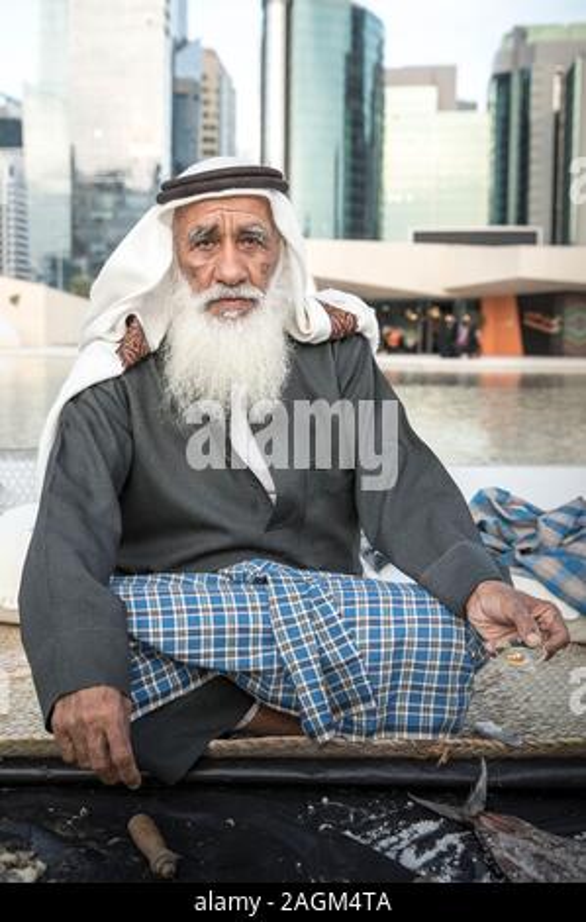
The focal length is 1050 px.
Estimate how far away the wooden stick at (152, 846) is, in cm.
157.6
